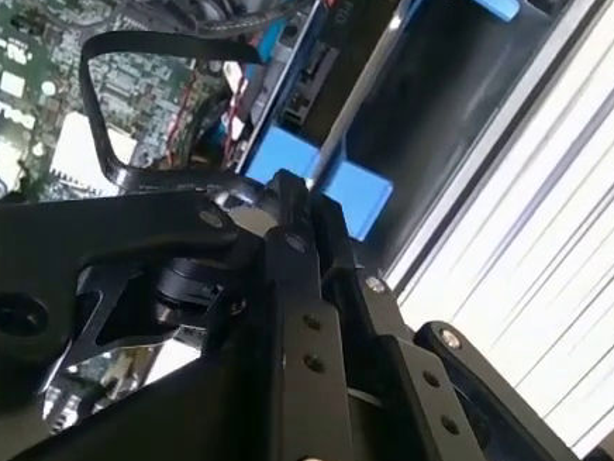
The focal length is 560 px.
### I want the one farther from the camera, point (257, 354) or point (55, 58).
point (55, 58)

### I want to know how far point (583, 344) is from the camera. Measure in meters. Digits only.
0.414

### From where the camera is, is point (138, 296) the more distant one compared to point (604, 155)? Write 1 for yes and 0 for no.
0

